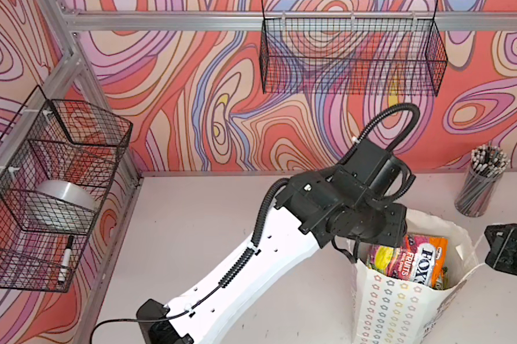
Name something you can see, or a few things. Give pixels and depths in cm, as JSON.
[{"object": "cup of striped straws", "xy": [489, 162], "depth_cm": 101.5}, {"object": "aluminium frame rail", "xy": [270, 21], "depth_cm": 90.2}]
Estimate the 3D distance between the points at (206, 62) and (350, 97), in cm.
36.7
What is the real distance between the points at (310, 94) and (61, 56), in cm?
56.9
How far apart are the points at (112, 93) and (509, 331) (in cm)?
110.3
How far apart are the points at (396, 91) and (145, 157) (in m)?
0.732
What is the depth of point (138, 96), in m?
1.081
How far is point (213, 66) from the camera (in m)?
1.031
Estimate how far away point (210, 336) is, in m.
0.458
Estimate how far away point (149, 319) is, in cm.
46.2
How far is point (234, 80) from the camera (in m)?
1.055
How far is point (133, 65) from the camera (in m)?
1.012
